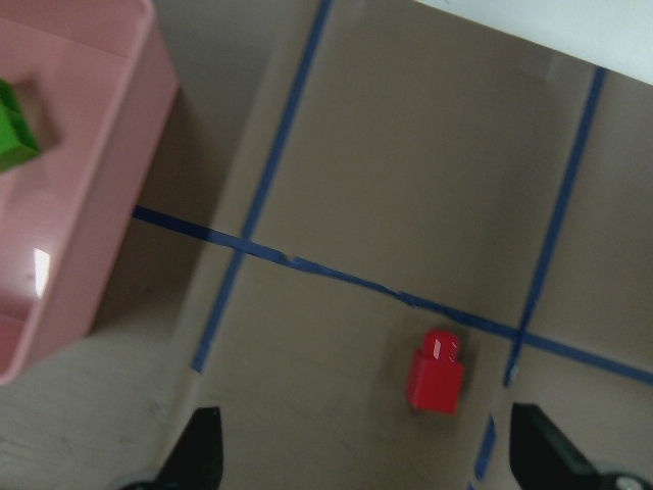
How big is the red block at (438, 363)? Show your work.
Real size ≈ 5.9 cm
Edges: (429, 409), (445, 331)
Size in the image = √((445 − 429)² + (409 − 331)²) = 80 px
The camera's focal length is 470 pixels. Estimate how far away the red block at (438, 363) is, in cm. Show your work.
Distance = focal length × real size ÷ size in the image = 470 × 5.9 ÷ 80 = 34.7 cm
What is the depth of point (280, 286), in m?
0.370
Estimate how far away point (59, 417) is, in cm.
35.9
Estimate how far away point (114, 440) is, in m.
0.360
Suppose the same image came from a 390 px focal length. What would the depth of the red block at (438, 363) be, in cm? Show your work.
Distance = focal length × real size ÷ size in the image = 390 × 5.9 ÷ 80 = 28.8 cm
